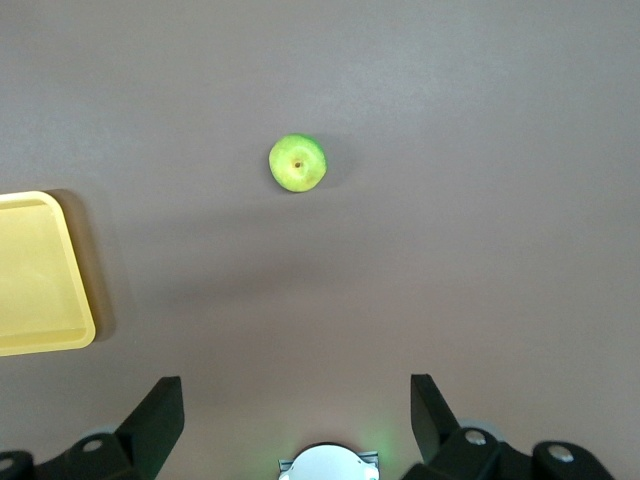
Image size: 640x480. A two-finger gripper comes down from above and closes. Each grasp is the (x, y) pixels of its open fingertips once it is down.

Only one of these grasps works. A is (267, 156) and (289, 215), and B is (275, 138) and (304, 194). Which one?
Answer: B

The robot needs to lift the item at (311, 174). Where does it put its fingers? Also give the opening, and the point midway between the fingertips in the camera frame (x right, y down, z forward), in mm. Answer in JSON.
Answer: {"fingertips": [[281, 134], [315, 189]], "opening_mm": 90, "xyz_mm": [-34, -113, 552]}

